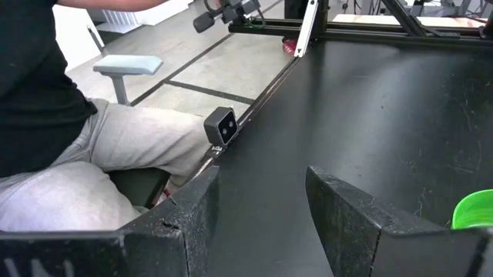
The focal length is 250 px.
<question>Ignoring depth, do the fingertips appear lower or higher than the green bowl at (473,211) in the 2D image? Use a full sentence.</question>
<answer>In the 2D image, the fingertips appear higher than the green bowl at (473,211).</answer>
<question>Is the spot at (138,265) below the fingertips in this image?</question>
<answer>Yes.</answer>
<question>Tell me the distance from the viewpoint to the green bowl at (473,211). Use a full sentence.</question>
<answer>Looking through the camera, the green bowl is about 24.3 cm away.</answer>
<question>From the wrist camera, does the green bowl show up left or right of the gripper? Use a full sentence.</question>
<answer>From the hand's current position, the green bowl is to the right.</answer>
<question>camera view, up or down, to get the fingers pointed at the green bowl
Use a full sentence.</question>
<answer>In the gripper's camera frame, the direction toward the green bowl is down.</answer>
